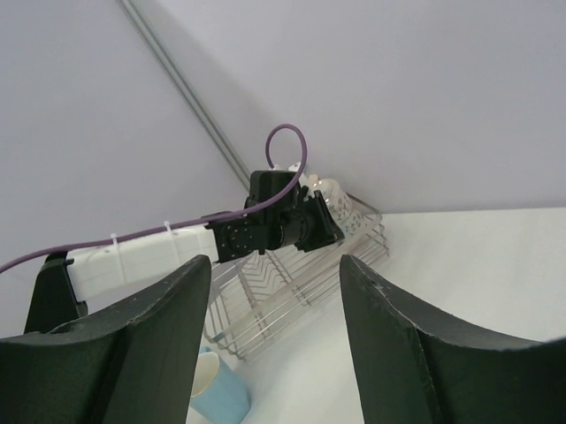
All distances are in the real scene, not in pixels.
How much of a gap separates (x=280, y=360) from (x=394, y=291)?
0.585 metres

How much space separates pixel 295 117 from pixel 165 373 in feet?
2.526

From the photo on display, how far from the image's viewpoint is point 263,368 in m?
0.638

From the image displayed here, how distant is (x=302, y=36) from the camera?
66.4 cm

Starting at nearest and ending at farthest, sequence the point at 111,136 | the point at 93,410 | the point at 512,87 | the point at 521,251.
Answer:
the point at 93,410 < the point at 512,87 < the point at 521,251 < the point at 111,136

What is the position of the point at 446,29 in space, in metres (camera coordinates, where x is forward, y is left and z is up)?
(0.518, -0.247, 0.281)

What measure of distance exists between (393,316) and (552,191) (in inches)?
26.10

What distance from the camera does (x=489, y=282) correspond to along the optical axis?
21.23 inches

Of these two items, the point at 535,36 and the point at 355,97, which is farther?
the point at 355,97

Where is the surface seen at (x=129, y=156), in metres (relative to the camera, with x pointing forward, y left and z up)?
(0.850, 0.378, 0.143)

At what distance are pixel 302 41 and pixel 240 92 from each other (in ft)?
0.785

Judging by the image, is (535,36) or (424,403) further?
(535,36)

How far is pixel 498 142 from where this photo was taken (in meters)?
0.582

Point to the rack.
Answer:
(300,283)

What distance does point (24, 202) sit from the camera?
0.704 m

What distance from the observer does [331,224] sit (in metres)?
0.603

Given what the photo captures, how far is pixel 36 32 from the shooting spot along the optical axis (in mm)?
728

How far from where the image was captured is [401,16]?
0.541 m
